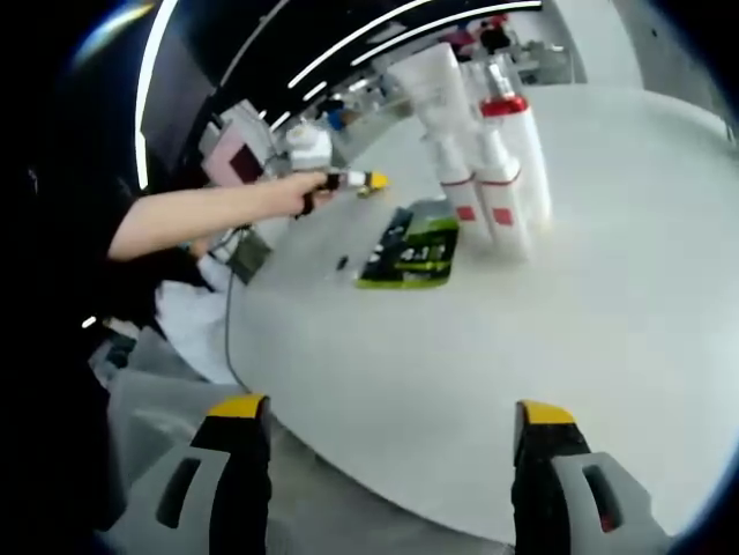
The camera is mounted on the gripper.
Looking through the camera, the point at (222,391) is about 26.5 cm away.
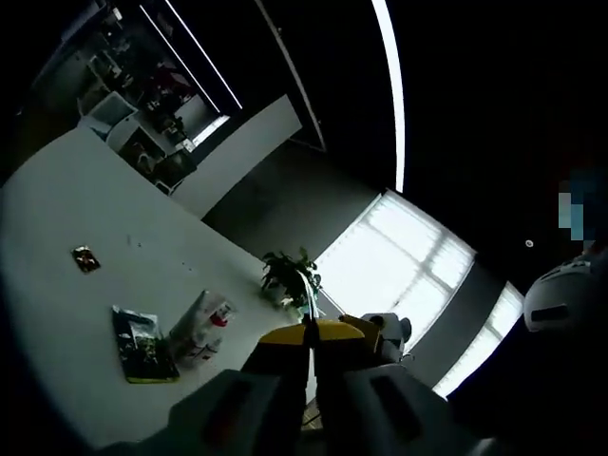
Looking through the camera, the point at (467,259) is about 202.7 cm away.
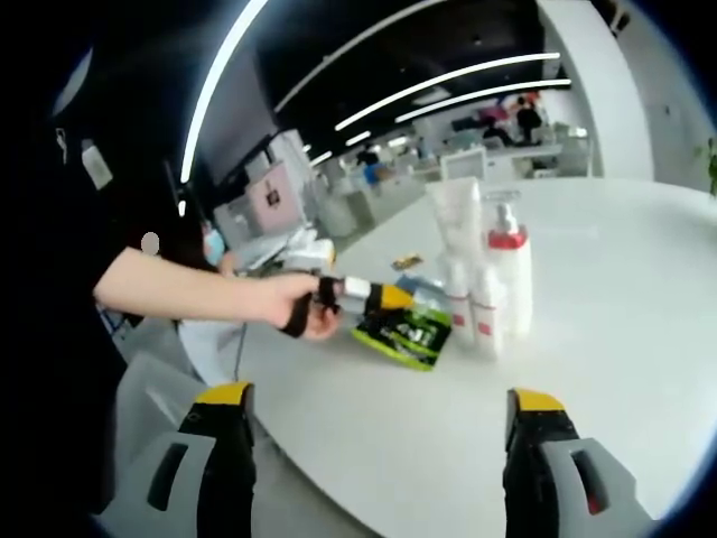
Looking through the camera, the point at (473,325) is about 22.5 cm away.
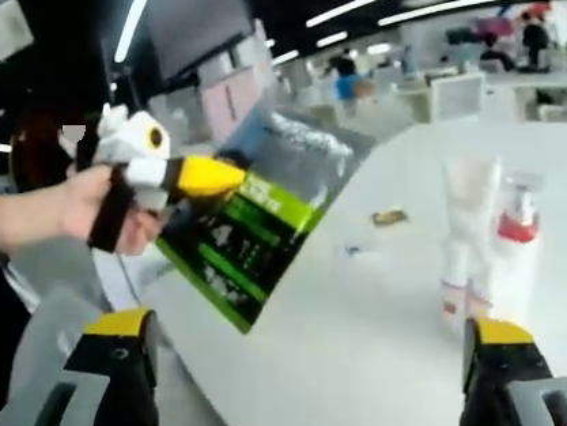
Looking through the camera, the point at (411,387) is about 22.2 cm away.
